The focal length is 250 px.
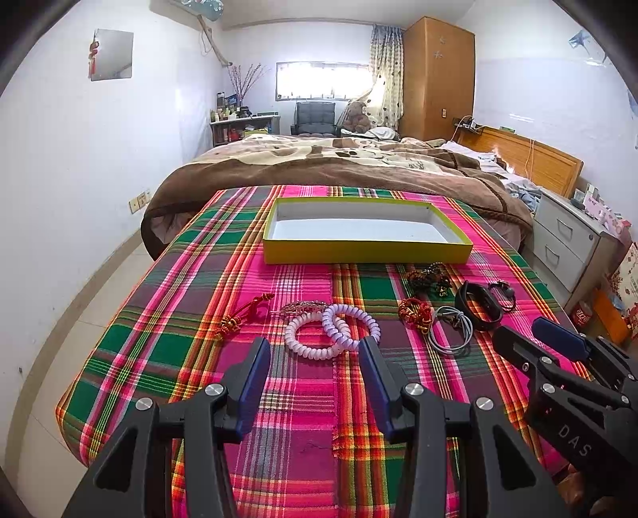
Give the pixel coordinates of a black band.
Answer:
[479, 305]

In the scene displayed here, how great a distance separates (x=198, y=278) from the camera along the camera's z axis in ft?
0.892

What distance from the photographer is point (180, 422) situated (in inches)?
2.41

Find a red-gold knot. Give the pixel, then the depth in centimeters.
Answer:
(415, 313), 22.8 centimeters

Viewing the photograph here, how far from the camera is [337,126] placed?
95.98 inches

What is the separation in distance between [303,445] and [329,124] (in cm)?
302.4

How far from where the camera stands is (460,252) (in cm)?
29.1

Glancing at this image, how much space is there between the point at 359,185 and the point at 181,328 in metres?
0.782

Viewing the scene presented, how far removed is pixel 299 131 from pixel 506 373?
291.0 cm

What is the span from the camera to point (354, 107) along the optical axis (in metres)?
2.317

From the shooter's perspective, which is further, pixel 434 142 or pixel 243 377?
pixel 434 142

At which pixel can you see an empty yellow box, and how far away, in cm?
[367, 251], 28.7 cm

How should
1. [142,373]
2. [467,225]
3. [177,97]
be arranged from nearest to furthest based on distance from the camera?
1. [142,373]
2. [467,225]
3. [177,97]

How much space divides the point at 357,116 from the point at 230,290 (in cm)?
289.8

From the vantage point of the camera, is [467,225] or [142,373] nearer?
[142,373]

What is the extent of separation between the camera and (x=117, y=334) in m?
0.188

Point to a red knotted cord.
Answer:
(243, 313)

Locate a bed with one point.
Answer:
[339,167]

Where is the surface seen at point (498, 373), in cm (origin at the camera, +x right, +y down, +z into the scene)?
(16.9, 8.8, 16.8)

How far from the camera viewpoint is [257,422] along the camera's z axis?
146 millimetres

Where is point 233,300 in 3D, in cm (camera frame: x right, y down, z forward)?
(-8.5, 2.2, 24.4)

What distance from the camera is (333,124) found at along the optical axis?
2472 mm
